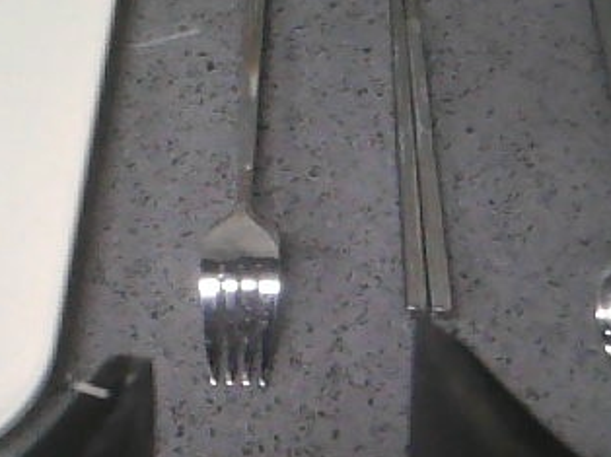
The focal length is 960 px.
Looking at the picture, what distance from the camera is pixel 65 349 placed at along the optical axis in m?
0.290

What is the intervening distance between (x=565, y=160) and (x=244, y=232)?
10.8 centimetres

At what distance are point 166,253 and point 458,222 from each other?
0.307ft

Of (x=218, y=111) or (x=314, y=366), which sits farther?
(x=218, y=111)

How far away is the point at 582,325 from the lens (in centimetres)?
29.2

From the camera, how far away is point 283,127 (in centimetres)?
32.6

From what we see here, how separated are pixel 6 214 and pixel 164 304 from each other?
2.43 inches

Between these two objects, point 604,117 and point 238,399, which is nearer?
point 238,399

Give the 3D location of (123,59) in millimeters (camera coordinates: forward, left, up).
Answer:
(340, 66, 61)

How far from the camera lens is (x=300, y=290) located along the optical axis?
0.980 feet

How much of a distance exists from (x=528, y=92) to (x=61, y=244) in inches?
6.50

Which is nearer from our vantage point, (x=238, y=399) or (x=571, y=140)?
(x=238, y=399)

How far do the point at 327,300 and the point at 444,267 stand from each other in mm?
38

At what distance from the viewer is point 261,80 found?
33.6 centimetres

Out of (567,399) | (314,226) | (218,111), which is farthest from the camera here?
(218,111)

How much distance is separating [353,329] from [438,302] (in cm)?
2.8

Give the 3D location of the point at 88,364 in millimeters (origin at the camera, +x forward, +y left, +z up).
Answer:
(288, 65, -41)

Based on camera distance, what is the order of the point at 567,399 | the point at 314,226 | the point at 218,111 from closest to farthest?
the point at 567,399
the point at 314,226
the point at 218,111

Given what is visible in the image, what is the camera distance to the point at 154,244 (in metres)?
0.306

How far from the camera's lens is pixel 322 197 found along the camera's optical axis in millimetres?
314

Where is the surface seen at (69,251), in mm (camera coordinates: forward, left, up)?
(294, 73, -7)

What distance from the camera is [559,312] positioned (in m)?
0.294

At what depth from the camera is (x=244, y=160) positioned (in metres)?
0.317
